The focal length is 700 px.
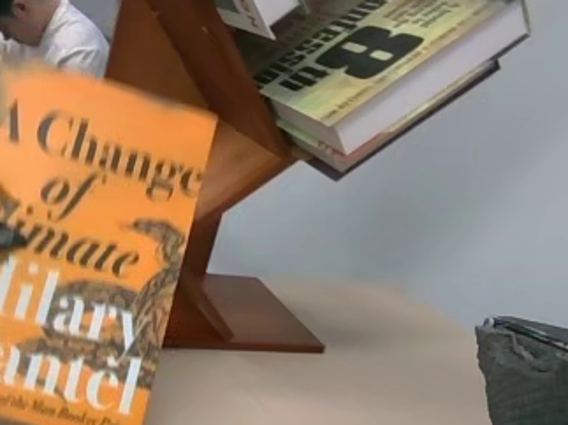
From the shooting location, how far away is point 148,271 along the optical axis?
46.6 cm

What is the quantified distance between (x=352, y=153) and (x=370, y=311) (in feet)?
1.14

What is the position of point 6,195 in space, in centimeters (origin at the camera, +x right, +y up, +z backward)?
(-18.8, 1.2, -44.7)

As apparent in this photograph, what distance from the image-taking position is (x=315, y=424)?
0.55m

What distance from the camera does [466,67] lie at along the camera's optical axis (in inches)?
20.72

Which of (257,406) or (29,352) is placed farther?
(257,406)

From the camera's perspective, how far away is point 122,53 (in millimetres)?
661

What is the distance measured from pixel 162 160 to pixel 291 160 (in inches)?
5.74

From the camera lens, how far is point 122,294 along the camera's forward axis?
1.486 ft

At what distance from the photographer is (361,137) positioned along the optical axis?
20.21 inches

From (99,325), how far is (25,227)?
0.273 ft

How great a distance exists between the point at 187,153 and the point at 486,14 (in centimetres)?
22.9

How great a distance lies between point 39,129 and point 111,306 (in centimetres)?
13.6

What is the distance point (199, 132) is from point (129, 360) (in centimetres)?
17.9

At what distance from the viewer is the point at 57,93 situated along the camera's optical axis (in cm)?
48.2

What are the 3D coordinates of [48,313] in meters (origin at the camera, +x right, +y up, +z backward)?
(-0.153, -0.065, -0.430)

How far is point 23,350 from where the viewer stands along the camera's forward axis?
1.367ft

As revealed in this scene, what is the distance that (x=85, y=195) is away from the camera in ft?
1.53

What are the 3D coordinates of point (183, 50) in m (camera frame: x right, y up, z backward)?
(-0.096, 0.153, -0.658)
